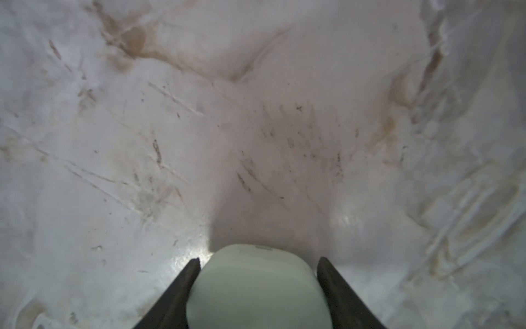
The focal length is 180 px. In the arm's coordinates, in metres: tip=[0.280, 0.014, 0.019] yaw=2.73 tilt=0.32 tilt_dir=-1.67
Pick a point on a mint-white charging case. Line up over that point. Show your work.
Mint-white charging case: at (256, 288)
Going straight down, the gripper lands at: (260, 268)
Error right in the image ≈ 0.001 m
Error up in the image ≈ 0.010 m (as if seen from straight overhead; perspective puts the point's pixel below the landing spot)
Image right, in the arm's axes = (cos(yaw), sin(yaw)) = (cos(2.73), sin(2.73)) = (-0.916, 0.400)
Image up, in the arm's axes = (-sin(yaw), cos(yaw)) = (-0.400, -0.916)
Move = error right × image right + error up × image up = 0.001 × (-0.916, 0.400) + 0.010 × (-0.400, -0.916) = (-0.005, -0.009) m
Target = tip + move = (0.280, 0.014) + (-0.005, -0.009) = (0.275, 0.005) m
Length of the move = √((-0.005)² + (-0.009)²) = 0.010 m
Lined up before the move (within 0.02 m)? 0.010 < 0.02, so yes
